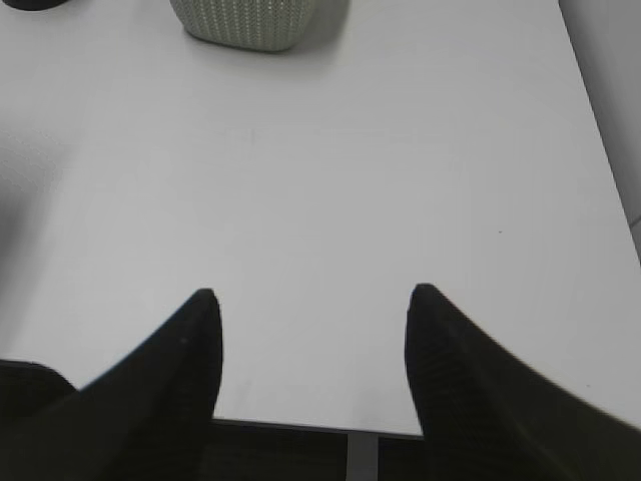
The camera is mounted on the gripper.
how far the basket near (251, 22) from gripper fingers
That's about 38.7 cm.
